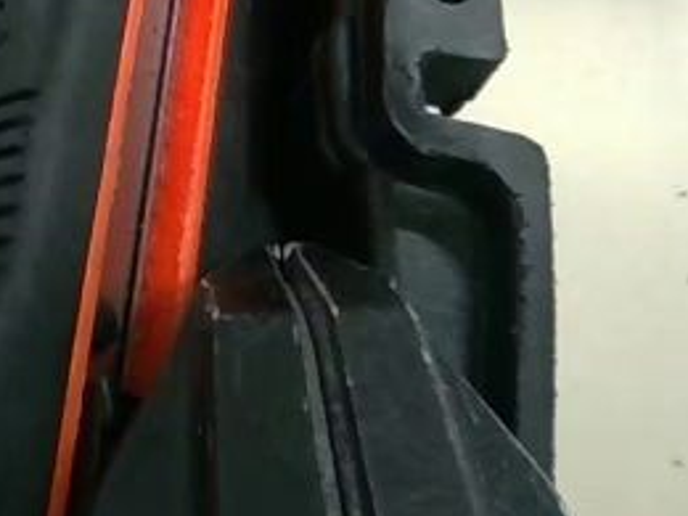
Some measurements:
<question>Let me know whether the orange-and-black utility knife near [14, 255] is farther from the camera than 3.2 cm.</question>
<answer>Yep</answer>
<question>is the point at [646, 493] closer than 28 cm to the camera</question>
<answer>Yep</answer>
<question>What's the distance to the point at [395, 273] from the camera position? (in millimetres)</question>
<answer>Close to 101 mm.</answer>
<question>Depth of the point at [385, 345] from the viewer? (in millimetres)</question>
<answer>About 75 mm from the camera.</answer>
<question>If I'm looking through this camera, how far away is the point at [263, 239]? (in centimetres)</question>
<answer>I'd estimate 10.5 cm.</answer>
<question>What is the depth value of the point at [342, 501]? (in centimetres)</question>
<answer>Depth: 6.1 cm.</answer>
